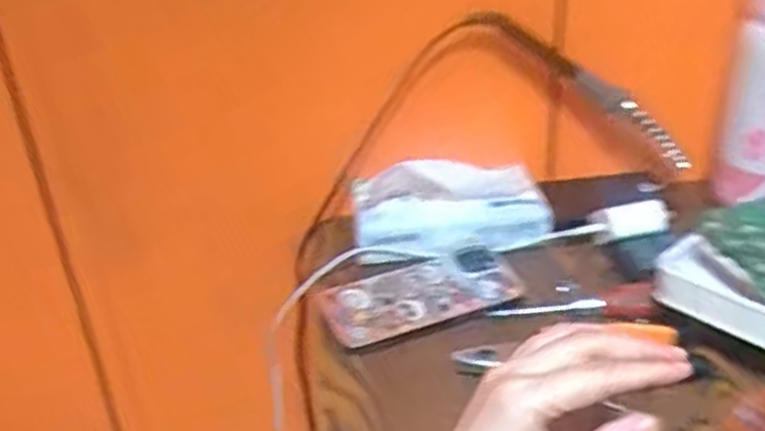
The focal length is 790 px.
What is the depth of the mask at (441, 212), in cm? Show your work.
Opposite edges: (353, 206), (549, 206)
Physical size parallel to the image plane ≈ 16.0 cm
Size in pixels = 549 − 353 = 196 px
Depth = focal length × physical size / size in pixels = 790 × 16.0 / 196 = 64.5 cm
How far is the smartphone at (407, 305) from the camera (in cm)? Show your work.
Opposite edges: (326, 324), (513, 270)
Physical size parallel to the image plane ≈ 14.6 cm
Size in pixels = √((513 − 326)² + (324 − 270)²) = 195 px
Depth = focal length × physical size / size in pixels = 790 × 14.6 / 195 = 59.1 cm
